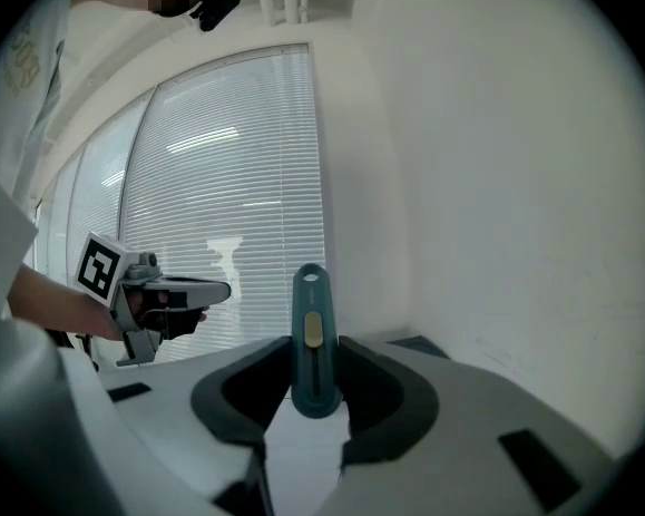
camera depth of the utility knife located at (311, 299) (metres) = 0.112
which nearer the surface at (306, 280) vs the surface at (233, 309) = surface at (306, 280)
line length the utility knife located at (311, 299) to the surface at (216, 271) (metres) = 0.616
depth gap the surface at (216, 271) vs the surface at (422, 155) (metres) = 0.176
